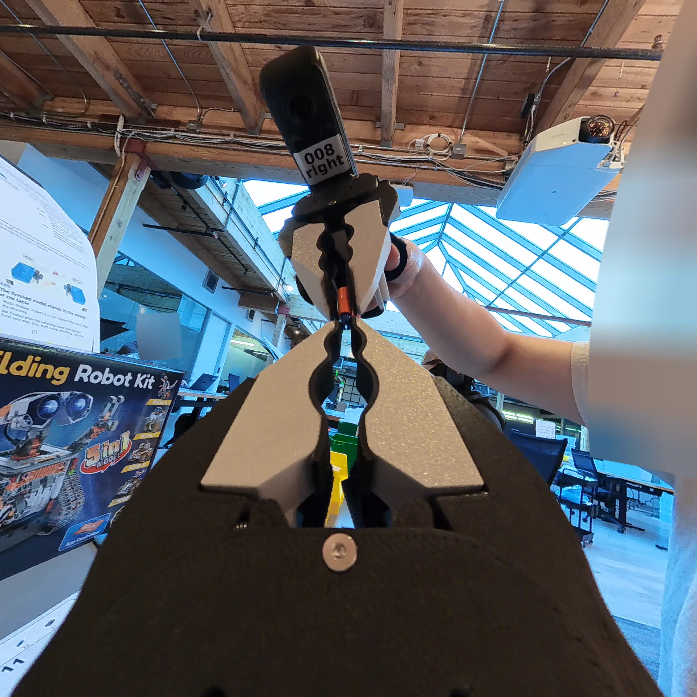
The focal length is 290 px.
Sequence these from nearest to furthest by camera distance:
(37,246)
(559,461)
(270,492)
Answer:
(270,492) → (37,246) → (559,461)

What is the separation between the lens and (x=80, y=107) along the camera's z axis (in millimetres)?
3041

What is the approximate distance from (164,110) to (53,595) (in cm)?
405.4

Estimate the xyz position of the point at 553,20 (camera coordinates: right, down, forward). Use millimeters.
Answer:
(1259, -2014, 1796)

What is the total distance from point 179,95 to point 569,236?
5.049 m

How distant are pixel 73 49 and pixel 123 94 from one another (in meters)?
0.401

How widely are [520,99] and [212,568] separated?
3221 millimetres

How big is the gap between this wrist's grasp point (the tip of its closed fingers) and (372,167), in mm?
2900

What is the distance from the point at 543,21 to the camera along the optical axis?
5.936ft

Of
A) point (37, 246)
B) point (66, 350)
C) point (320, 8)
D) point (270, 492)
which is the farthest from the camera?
point (320, 8)

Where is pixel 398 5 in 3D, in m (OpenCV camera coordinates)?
(0.295, -2.013, 1.717)

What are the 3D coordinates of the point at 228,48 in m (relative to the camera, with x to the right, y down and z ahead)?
(-0.878, -2.202, 2.146)

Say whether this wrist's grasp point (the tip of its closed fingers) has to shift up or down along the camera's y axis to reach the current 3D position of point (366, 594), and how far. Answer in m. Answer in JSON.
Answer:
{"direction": "down", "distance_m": 0.052}

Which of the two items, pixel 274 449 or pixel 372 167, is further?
pixel 372 167

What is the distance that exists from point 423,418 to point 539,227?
17.502 ft

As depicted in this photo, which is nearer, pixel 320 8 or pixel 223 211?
pixel 320 8

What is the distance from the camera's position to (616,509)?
429.0 cm

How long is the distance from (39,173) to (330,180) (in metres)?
4.770

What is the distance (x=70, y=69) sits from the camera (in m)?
2.770

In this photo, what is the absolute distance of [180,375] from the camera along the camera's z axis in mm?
447

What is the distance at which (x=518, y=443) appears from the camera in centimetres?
136.9

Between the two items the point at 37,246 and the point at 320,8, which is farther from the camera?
the point at 320,8

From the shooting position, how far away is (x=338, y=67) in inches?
90.45

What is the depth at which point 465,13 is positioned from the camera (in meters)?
1.847

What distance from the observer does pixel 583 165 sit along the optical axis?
175.7cm

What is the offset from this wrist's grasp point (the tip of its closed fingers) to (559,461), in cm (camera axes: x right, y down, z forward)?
(80.6, 44.4, 96.3)

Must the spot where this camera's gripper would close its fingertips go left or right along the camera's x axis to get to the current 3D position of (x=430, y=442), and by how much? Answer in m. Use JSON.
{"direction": "right", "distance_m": 0.021}
